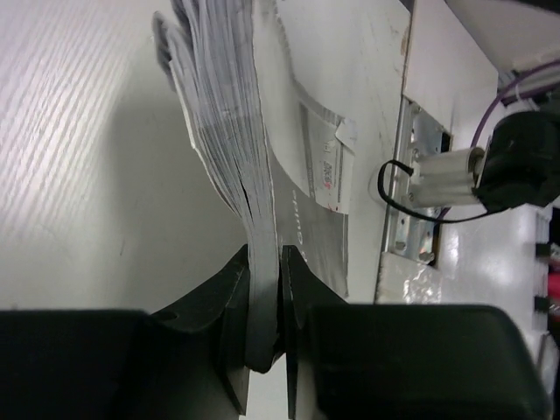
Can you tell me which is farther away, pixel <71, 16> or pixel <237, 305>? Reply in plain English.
From the camera's viewpoint, the farther of pixel <71, 16> and pixel <237, 305> is pixel <71, 16>.
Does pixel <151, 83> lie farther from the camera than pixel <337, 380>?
yep
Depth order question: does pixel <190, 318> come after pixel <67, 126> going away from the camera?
nope
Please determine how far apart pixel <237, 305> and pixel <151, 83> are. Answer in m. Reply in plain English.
Going straight from pixel <237, 305> to pixel <151, 83> covers 0.206 metres.
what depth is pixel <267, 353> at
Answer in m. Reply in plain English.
Pixel <267, 353> is at a depth of 0.108 metres.
